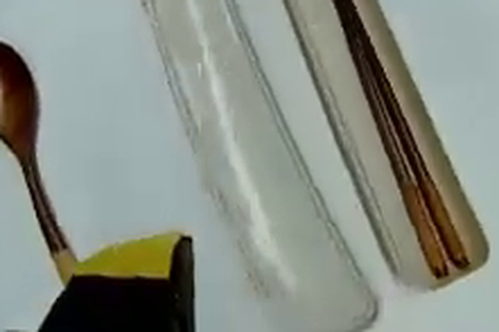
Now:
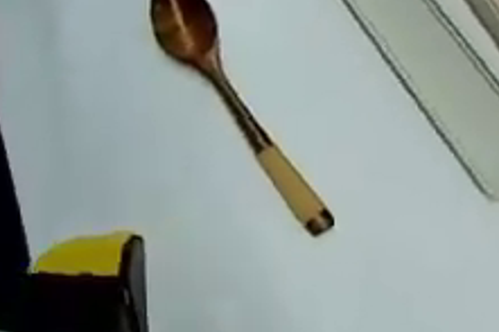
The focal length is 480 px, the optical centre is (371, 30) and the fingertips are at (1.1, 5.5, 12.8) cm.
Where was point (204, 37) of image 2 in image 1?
[23, 116]
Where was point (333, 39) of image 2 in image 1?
[151, 139]
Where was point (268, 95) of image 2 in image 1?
[74, 193]
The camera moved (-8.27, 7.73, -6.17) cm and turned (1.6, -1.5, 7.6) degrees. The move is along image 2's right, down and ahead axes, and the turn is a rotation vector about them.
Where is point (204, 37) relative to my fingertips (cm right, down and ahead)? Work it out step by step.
In image 1: (23, 116)
Lens distortion: too large to triangulate
Estimated depth ≈ 28.1 cm
Right of the camera ≈ -10.2 cm
Down from the camera ≈ 0.4 cm
From the fingertips = (right, down, depth) - fingertips = (-10.2, 0.4, 28.1) - (1.1, 5.5, 12.8) = (-11.3, -5.1, 15.3) cm
Between the fingers? no
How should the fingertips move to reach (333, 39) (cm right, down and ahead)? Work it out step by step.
In image 1: (151, 139)
Lens distortion: too large to triangulate
Estimated depth ≈ 30.9 cm
Right of the camera = (x - centre x) * depth / focal length = (333 - 371) * 30.9 / 480 = -2.4 cm
Down from the camera = (y - centre y) * depth / focal length = (39 - 30) * 30.9 / 480 = 0.6 cm
From the fingertips = (right, down, depth) - fingertips = (-2.4, 0.6, 30.9) - (1.1, 5.5, 12.8) = (-3.5, -4.9, 18.1) cm
Between the fingers? no
